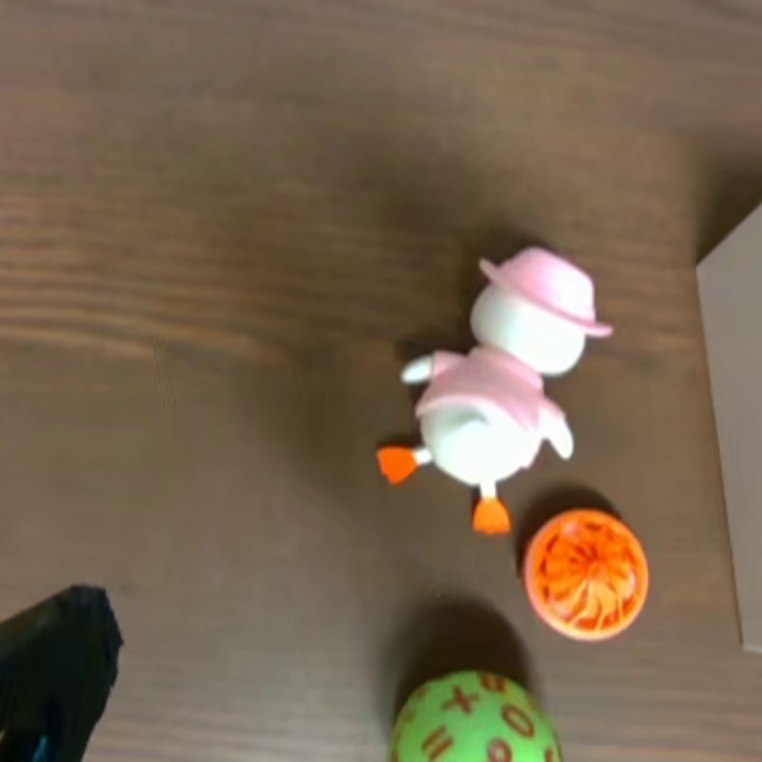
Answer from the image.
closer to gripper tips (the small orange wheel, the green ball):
the green ball
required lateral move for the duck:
right
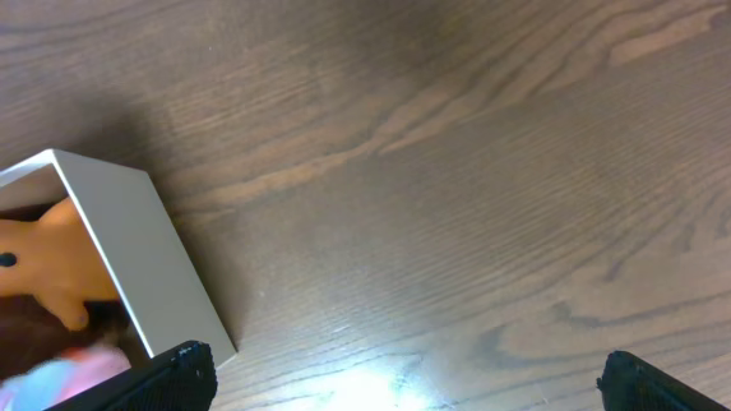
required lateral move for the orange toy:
left
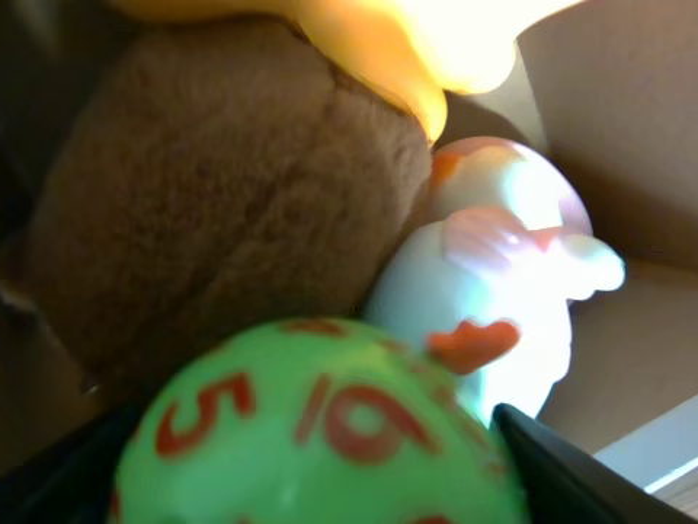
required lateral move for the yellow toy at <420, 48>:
right
